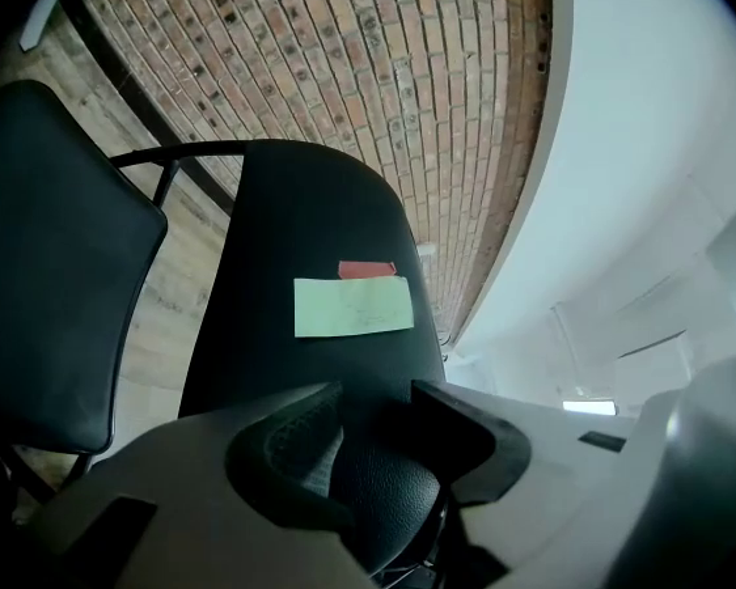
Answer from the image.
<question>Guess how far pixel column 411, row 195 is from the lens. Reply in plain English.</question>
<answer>Measured from the camera, pixel column 411, row 195 is 79.9 cm away.</answer>
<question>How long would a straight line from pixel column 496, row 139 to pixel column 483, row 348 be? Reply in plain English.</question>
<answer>The distance of pixel column 496, row 139 from pixel column 483, row 348 is about 376.7 cm.</answer>
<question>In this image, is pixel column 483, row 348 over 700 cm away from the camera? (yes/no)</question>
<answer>No</answer>
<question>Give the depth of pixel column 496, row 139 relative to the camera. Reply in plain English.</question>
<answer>Pixel column 496, row 139 is at a depth of 54.9 cm.</answer>
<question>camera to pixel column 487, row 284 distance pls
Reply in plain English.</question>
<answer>The estimated depth of pixel column 487, row 284 from the camera is 143.1 cm.</answer>
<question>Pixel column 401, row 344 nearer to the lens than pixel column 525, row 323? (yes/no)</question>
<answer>Yes</answer>
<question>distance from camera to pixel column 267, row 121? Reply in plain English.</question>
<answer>The z-distance from the camera to pixel column 267, row 121 is 47.5 cm.</answer>
